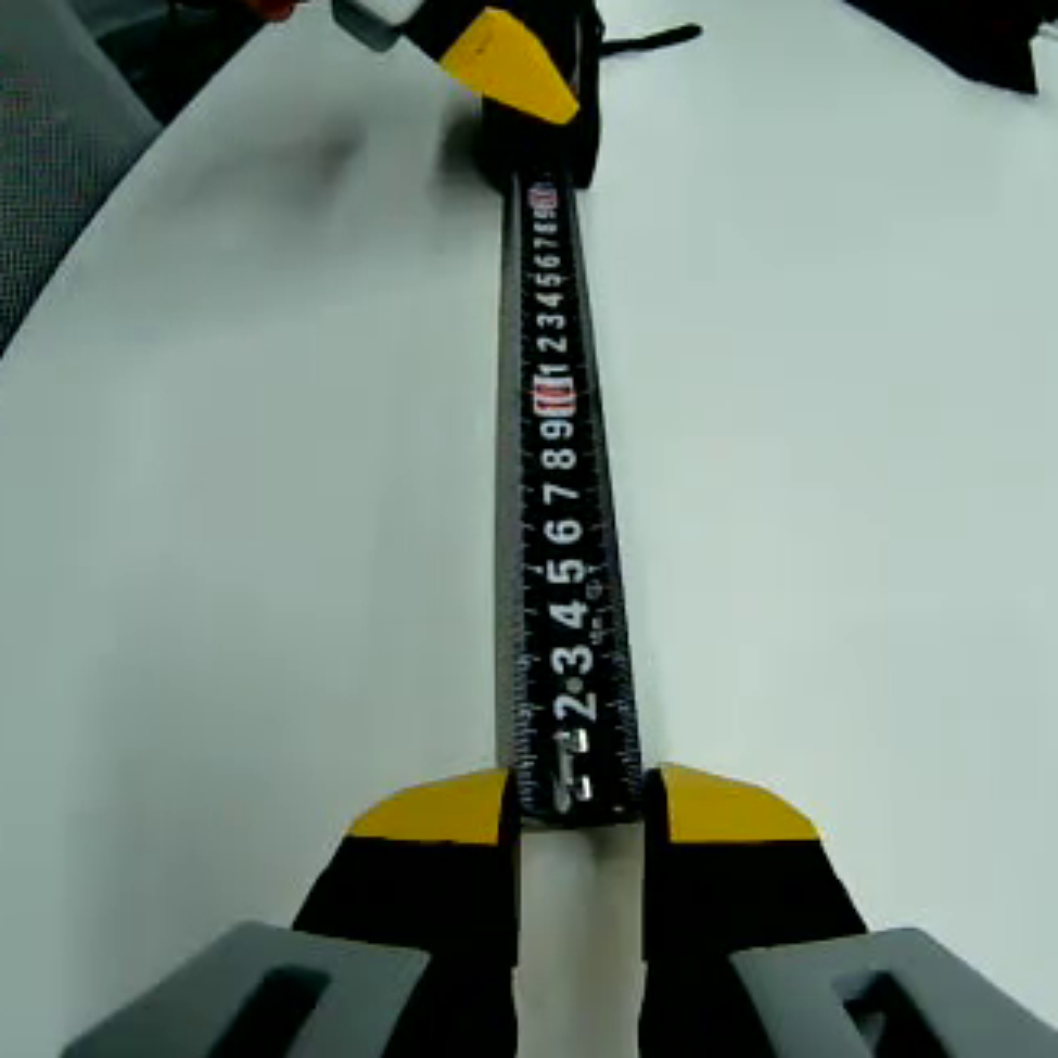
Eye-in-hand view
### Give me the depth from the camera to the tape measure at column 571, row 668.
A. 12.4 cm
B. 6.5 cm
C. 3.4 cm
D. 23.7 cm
A

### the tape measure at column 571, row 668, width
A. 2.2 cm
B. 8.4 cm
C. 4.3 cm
A

